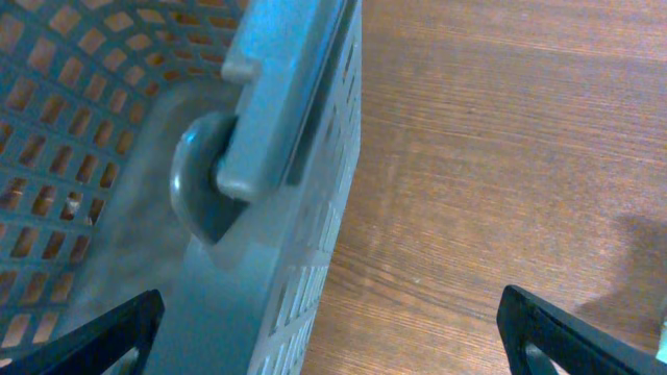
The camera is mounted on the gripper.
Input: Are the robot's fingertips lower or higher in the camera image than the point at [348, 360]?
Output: higher
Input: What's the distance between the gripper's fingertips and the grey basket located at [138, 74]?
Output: approx 347 millimetres
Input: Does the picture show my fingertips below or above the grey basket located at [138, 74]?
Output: below
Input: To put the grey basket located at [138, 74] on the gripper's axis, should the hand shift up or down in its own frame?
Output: up
